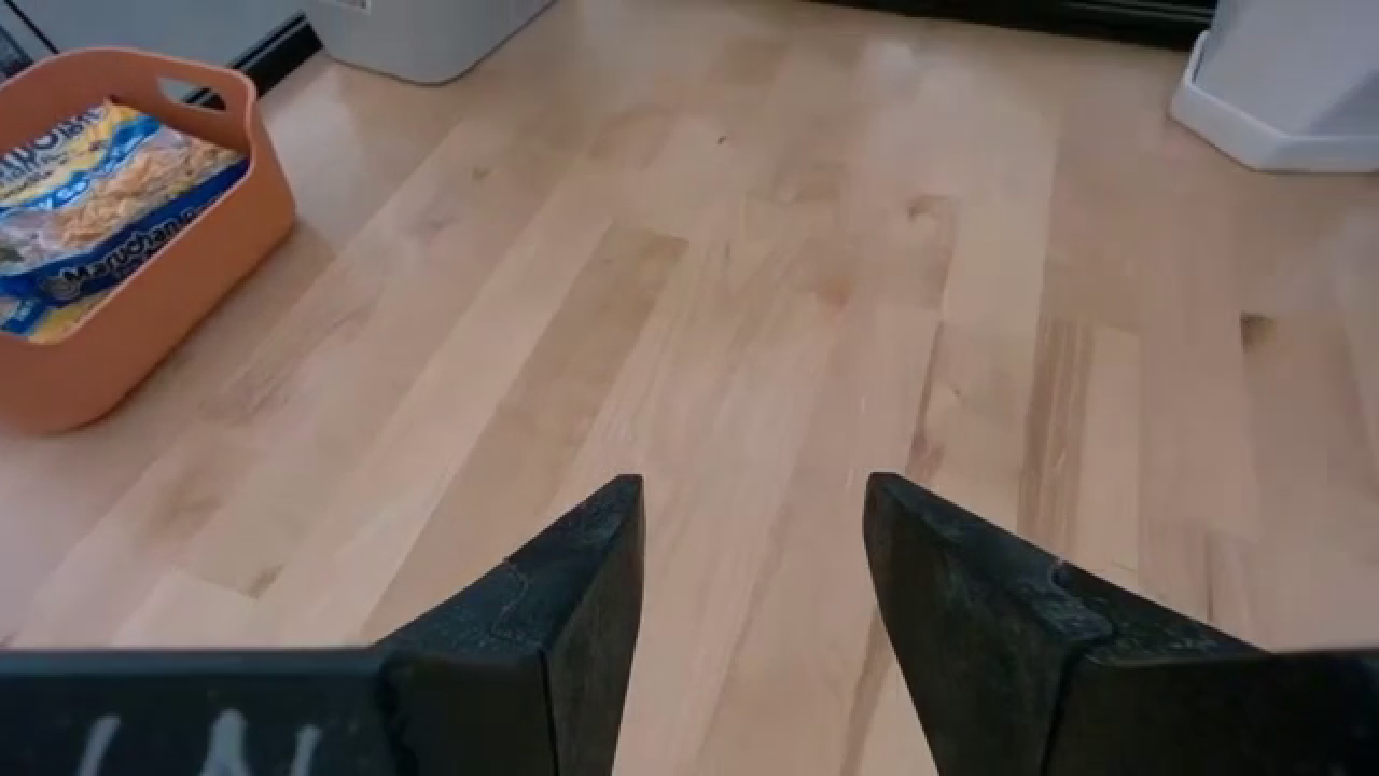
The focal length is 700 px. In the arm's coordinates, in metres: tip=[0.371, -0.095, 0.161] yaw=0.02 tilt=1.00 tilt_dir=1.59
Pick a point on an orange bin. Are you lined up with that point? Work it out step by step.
Orange bin: at (70, 378)
Where the gripper would land if lowered straight down: (728, 740)
Error right in the image ≈ -0.288 m
Error up in the image ≈ 0.142 m
Image right, in the arm's axes = (cos(yaw), sin(yaw)) = (cos(0.02), sin(0.02)) = (1.000, 0.020)
Image up, in the arm's axes = (-sin(yaw), cos(yaw)) = (-0.020, 1.000)
Move = error right × image right + error up × image up = -0.288 × (1.000, 0.020) + 0.142 × (-0.020, 1.000) = (-0.291, 0.136) m
Target = tip + move = (0.371, -0.095) + (-0.291, 0.136) = (0.080, 0.041) m
Length of the move = √((-0.291)² + 0.136²) = 0.321 m
Lined up (within 0.02 m)? 0.321 ≥ 0.02, so no
